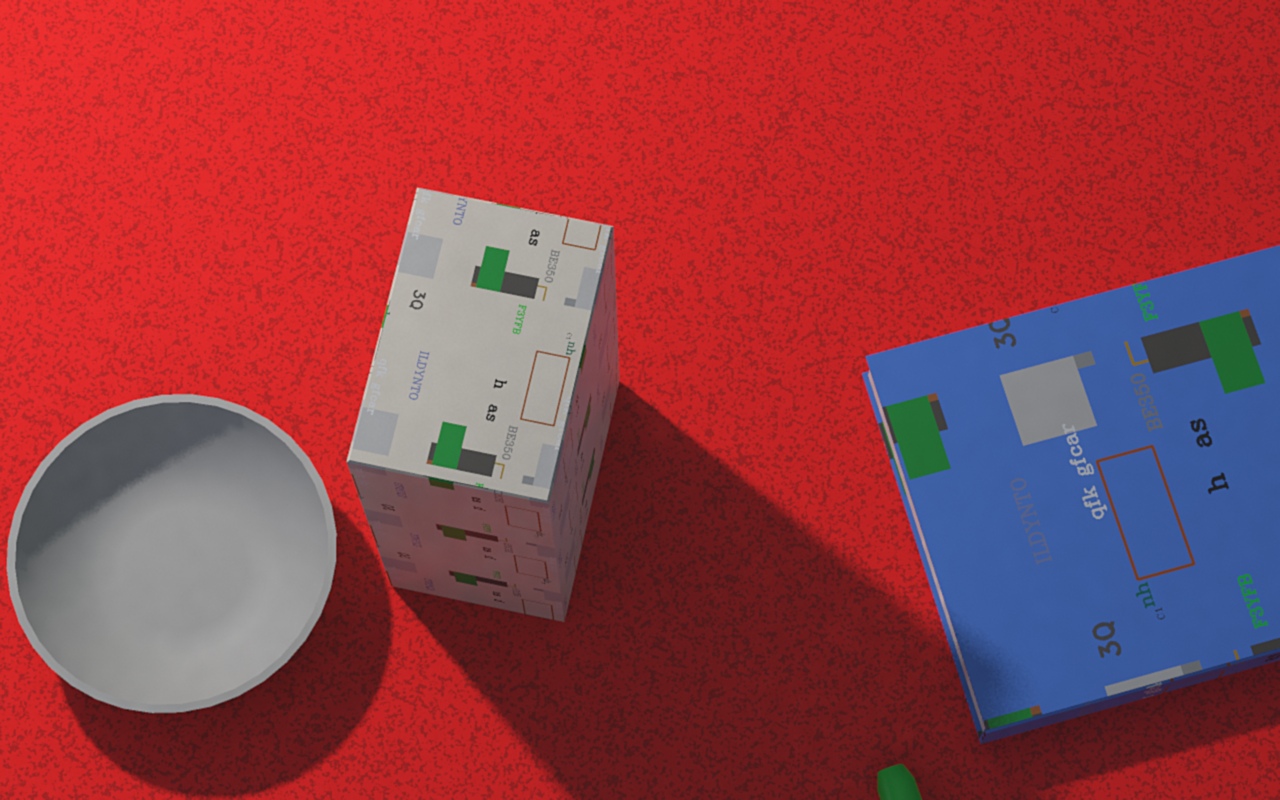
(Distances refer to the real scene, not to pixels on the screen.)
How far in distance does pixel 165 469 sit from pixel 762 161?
260 mm

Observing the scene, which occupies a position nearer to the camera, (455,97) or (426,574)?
(426,574)

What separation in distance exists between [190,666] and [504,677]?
0.379 ft

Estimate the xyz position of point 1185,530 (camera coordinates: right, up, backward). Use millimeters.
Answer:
(200, -48, -1038)

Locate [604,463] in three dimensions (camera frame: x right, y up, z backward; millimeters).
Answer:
(-13, -24, -1069)

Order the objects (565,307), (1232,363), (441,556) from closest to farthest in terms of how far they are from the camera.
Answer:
(565,307), (441,556), (1232,363)

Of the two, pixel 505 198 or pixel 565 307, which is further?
pixel 505 198

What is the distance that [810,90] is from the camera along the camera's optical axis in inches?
43.97

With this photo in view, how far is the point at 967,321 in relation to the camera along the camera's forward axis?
3.564 ft

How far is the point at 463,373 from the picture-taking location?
0.912 metres

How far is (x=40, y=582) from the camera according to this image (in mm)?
1038

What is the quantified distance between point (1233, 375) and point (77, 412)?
437 millimetres

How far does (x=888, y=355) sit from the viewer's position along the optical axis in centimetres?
106.0

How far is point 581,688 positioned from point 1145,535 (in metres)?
0.215

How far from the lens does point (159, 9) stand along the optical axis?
113.0 centimetres

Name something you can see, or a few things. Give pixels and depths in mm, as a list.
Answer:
- bowl [171,553]: 1055 mm

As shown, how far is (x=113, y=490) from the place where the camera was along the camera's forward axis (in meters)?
1.059

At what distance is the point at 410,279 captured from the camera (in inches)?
36.30
